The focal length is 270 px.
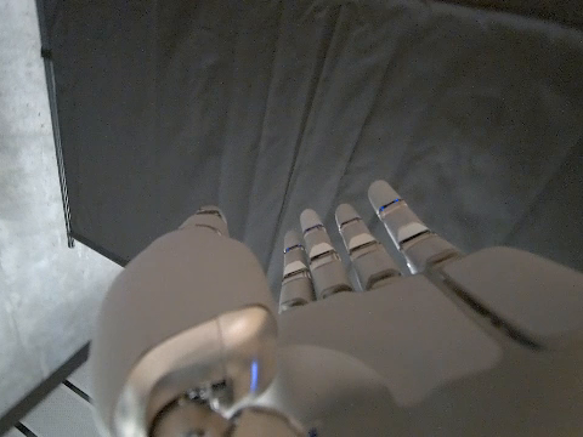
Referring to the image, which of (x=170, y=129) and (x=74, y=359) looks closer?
(x=170, y=129)

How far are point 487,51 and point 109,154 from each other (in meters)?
0.847

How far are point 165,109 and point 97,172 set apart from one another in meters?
0.324

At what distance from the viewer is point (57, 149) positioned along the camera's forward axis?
0.765m

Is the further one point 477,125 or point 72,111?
point 72,111

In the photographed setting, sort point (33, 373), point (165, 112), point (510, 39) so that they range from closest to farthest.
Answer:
point (510, 39) < point (165, 112) < point (33, 373)

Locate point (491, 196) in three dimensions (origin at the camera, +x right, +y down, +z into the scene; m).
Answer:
(0.333, -0.033, 0.507)

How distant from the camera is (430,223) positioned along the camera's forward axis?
543mm

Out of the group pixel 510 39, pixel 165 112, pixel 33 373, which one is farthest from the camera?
pixel 33 373

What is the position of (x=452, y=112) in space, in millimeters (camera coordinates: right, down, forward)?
(258, -159, 487)

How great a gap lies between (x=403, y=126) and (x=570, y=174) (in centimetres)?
24.7

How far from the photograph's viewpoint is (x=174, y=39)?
570mm

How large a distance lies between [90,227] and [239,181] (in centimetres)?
59.9

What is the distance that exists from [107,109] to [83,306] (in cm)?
88.2

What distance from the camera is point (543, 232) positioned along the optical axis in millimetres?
504

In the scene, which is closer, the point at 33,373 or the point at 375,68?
the point at 375,68

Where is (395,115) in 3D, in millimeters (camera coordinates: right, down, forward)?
(177, -164, 507)

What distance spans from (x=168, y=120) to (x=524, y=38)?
655 millimetres

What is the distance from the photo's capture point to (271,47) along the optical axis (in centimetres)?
52.4

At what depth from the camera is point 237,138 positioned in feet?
1.946

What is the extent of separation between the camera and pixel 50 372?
39.93 inches

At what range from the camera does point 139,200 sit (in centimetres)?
72.9

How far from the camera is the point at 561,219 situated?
493mm
